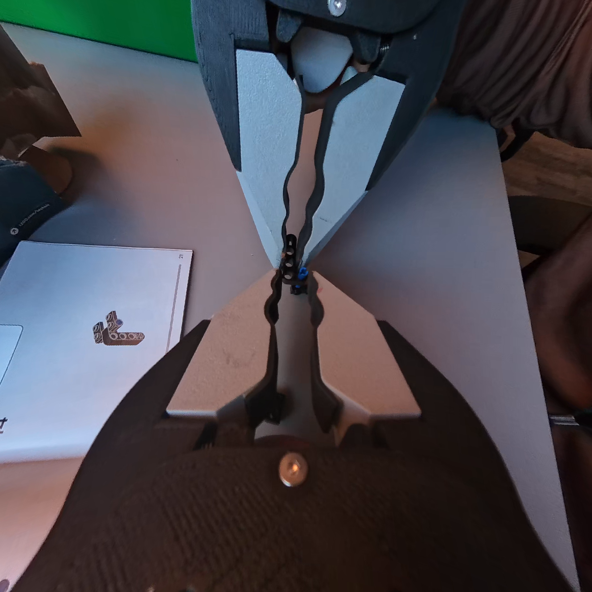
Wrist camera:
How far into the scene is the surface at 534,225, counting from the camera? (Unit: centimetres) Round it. The surface at 534,225 sits 31 cm from the camera.
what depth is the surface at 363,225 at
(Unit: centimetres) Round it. The surface at 363,225 is at a depth of 21 cm.
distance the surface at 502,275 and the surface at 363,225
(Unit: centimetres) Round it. The distance from the surface at 502,275 to the surface at 363,225 is 13 cm.
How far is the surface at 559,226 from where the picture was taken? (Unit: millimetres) Looking through the camera, the surface at 559,226 is about 311 mm away.
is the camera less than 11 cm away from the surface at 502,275 no
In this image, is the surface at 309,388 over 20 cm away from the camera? no
